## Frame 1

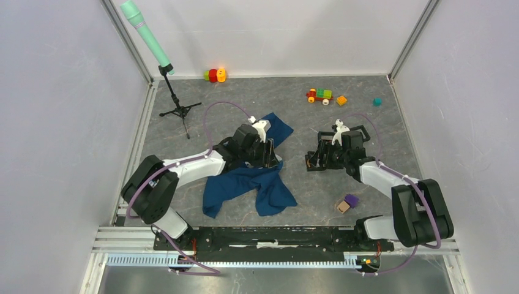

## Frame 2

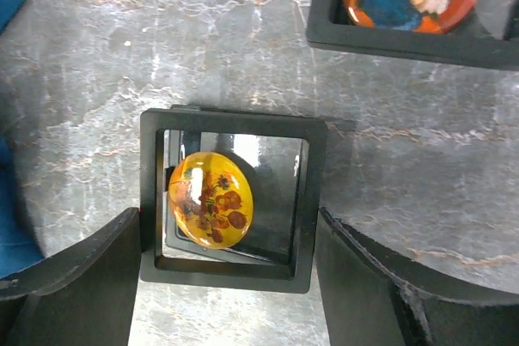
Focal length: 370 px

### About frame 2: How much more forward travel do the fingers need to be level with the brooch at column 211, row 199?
Close to 1.2cm.

